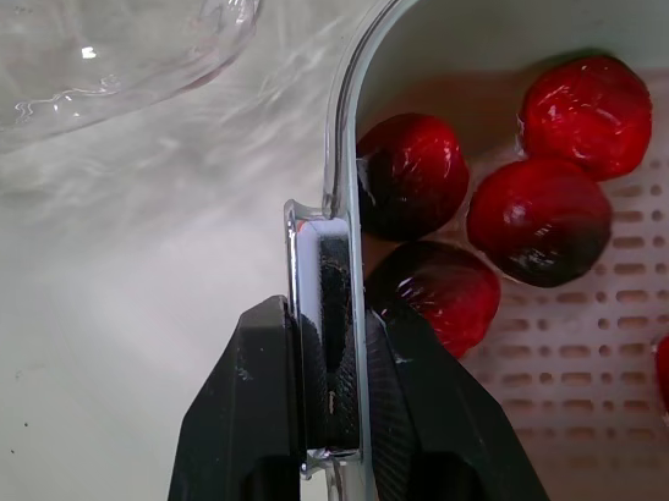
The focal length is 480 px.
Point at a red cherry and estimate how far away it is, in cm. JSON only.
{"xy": [586, 116], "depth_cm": 11.3}
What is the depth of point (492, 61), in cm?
11.3
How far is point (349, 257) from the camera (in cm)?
8.0
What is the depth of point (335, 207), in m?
0.084
